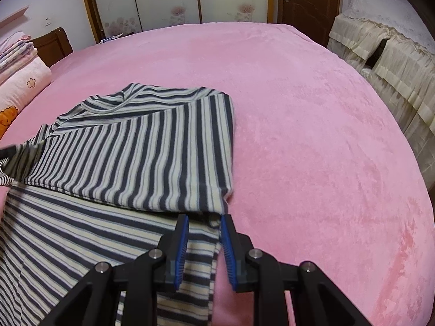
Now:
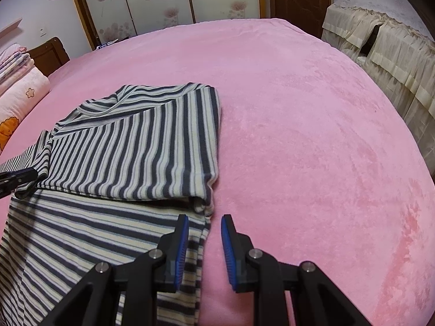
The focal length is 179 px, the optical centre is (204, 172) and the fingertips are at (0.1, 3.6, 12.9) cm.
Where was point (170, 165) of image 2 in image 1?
[183, 175]
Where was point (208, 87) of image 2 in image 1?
[222, 95]
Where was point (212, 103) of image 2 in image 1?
[226, 112]
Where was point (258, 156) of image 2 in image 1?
[272, 171]
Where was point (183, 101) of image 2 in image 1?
[196, 106]
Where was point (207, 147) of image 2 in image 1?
[223, 160]
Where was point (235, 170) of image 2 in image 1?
[249, 184]
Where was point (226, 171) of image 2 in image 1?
[240, 185]
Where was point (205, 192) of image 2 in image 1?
[223, 208]
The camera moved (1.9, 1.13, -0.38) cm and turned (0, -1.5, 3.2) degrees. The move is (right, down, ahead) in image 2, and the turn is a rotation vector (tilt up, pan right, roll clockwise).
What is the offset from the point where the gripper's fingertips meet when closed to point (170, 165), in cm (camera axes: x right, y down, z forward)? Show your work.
In image 1: (183, 175)
Lens distortion: small
Without the rotation = (183, 175) rotated by (0, 1.5, -3.2) degrees = (188, 176)
Shift in x = 188 - 170 = 18 px
Pixels from centre = 188 - 204 = -16 px
Depth = (focal length · move right - pixels from centre · move ahead) / shift = (179 · 1.9 - (-16) · (-0.38)) / 18 = (340.1 - 6.08) / 18 = 334.02 / 18 = 18.6 cm
Right of the camera ≈ -3.7 cm
Down from the camera ≈ -0.8 cm
From the fingertips = (right, down, depth) - fingertips = (-3.7, -0.8, 18.6) - (0.1, 3.6, 12.9) = (-3.8, -4.4, 5.7) cm
Between the fingers? no
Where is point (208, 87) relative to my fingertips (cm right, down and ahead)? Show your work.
In image 1: (222, 95)
Lens distortion: too large to triangulate
Estimated depth ≈ 23.4 cm
Right of the camera ≈ 0.5 cm
Down from the camera ≈ -12.1 cm
From the fingertips = (right, down, depth) - fingertips = (0.5, -12.1, 23.4) - (0.1, 3.6, 12.9) = (0.4, -15.7, 10.5) cm
Between the fingers? no
